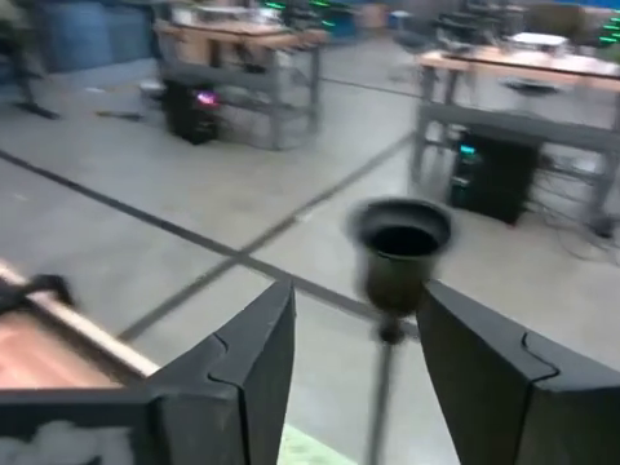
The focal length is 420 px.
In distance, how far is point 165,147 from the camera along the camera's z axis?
3.37 meters

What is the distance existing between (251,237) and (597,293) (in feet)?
5.63

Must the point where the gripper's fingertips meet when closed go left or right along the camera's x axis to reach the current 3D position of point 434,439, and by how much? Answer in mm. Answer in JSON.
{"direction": "right", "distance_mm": 374}

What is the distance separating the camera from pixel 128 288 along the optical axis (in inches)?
76.15

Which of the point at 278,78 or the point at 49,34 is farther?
the point at 49,34

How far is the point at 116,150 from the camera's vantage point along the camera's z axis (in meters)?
3.32

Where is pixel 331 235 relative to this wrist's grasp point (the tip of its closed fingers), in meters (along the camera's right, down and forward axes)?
(0.105, -0.001, 2.221)

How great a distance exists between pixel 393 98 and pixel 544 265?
305.6cm

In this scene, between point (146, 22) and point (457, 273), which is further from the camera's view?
point (146, 22)

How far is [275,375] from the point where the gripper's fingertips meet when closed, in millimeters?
36

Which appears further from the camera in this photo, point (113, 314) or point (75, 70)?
point (75, 70)

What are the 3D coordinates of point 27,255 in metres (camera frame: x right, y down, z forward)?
(-1.409, 0.113, 2.139)

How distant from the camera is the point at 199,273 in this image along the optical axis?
6.707 ft

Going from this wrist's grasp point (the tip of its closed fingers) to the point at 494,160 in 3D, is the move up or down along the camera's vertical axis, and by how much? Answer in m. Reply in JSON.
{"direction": "up", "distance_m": 0.415}

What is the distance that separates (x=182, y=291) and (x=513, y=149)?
1829mm

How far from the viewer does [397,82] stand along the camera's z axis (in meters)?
4.72

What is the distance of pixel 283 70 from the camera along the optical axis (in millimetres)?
3277

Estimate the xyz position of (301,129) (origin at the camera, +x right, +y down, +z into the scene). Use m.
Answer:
(-0.072, -0.922, 3.785)

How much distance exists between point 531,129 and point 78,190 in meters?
2.75

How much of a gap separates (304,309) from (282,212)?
87.6 cm

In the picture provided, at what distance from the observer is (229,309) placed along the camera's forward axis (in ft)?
5.98

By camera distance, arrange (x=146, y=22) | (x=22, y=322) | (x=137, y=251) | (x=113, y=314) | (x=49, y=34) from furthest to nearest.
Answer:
(x=146, y=22), (x=49, y=34), (x=137, y=251), (x=113, y=314), (x=22, y=322)

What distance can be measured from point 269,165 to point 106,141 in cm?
143.0

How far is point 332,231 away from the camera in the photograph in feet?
7.73

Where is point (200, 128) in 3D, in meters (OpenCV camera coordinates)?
(-0.874, -0.836, 3.412)

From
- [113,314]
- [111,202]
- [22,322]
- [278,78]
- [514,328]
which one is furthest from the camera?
[278,78]

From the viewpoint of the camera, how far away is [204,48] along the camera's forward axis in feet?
11.24
